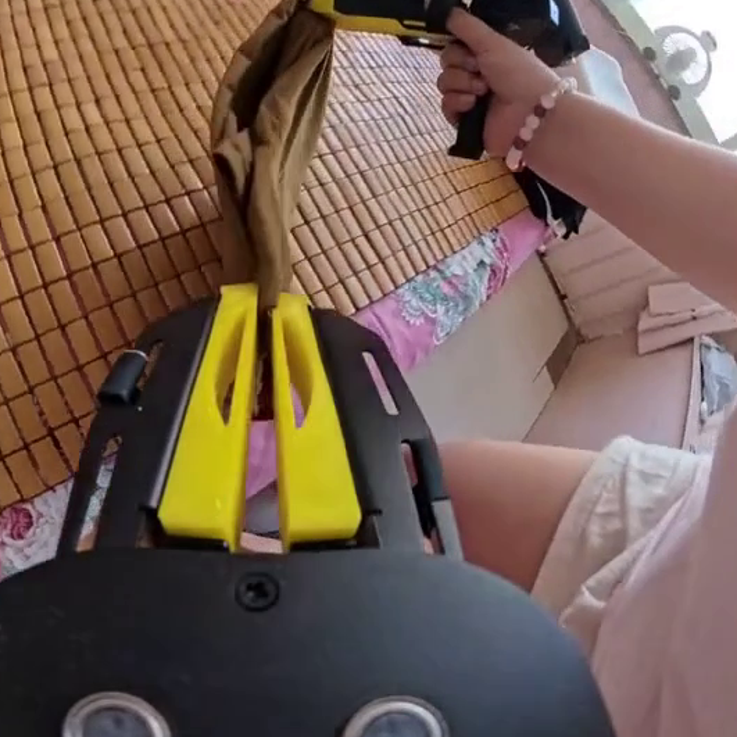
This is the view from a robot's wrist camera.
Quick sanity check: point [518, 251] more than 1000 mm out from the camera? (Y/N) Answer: N
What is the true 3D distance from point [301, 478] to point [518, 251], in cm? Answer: approximately 64.4 cm
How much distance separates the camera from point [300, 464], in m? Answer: approximately 0.075 m
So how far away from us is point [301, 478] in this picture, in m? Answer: approximately 0.073 m
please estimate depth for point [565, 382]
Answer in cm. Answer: approximately 153.6 cm
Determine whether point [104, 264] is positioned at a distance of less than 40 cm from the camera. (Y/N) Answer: Y
